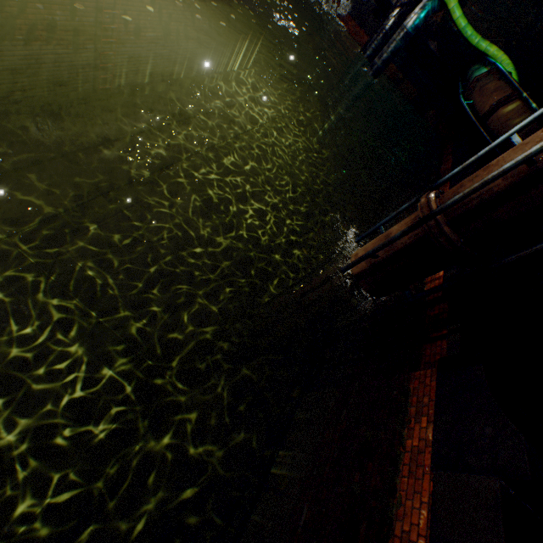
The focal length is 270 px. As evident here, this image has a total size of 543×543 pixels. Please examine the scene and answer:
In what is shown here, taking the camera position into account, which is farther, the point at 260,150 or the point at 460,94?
the point at 260,150

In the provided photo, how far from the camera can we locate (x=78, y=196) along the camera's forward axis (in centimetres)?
693

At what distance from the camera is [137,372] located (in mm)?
6004

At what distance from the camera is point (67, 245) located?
6.47 meters

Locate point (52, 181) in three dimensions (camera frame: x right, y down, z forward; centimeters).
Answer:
(-539, -220, 668)

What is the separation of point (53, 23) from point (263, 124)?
29.4 feet

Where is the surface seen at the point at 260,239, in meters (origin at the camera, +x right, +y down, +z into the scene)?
(-0.41, -1.15, 9.82)

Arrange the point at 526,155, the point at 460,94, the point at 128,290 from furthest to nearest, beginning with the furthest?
1. the point at 460,94
2. the point at 128,290
3. the point at 526,155

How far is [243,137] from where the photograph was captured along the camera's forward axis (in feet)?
39.7

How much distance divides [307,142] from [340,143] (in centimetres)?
259

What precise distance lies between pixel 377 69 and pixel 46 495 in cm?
1766

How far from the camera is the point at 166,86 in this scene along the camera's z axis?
9500mm

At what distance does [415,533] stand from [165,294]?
656cm

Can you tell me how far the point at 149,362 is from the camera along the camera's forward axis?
621 cm

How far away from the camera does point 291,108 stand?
51.8 ft

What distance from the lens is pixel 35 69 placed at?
20.1 feet

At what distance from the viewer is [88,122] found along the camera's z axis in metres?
7.57

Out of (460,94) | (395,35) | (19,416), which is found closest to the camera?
(19,416)

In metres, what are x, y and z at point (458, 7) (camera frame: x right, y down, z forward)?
(8.02, -11.32, 11.63)

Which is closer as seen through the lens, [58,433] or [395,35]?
[58,433]

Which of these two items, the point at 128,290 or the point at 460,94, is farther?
the point at 460,94

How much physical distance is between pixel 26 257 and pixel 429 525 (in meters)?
8.14

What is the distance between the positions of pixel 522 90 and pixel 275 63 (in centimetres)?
1372
